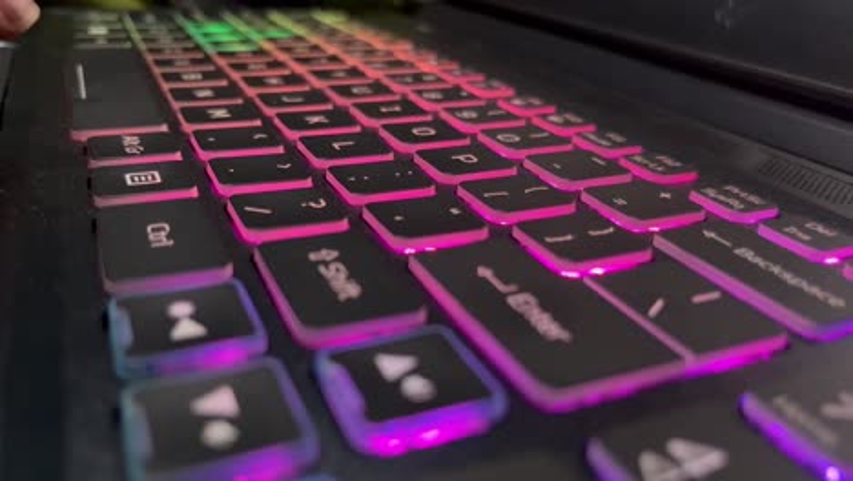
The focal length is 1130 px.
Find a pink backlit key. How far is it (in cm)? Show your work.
Location: (582, 245)
Edge pixels: (513, 235), (651, 252)
Apparent size = √((651 − 513)² + (252 − 235)²) = 139 px
Physical size ≈ 1.6 cm
Depth = focal length × physical size ÷ apparent size = 1130 × 1.6 ÷ 139 = 13.0 cm
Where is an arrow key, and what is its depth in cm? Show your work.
Location: (183, 330)
Edge pixels: (112, 337), (259, 321)
Apparent size = √((259 − 112)² + (337 − 321)²) = 148 px
Physical size ≈ 1.3 cm
Depth = focal length × physical size ÷ apparent size = 1130 × 1.3 ÷ 148 = 9.9 cm
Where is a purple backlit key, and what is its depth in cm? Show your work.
Location: (544, 327)
Edge pixels: (412, 257), (649, 385)
Apparent size = √((649 − 412)² + (385 − 257)²) = 269 px
Physical size ≈ 2.6 cm
Depth = focal length × physical size ÷ apparent size = 1130 × 2.6 ÷ 269 = 10.9 cm
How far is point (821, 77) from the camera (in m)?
0.16
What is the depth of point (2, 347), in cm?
10.2
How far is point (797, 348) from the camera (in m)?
0.11
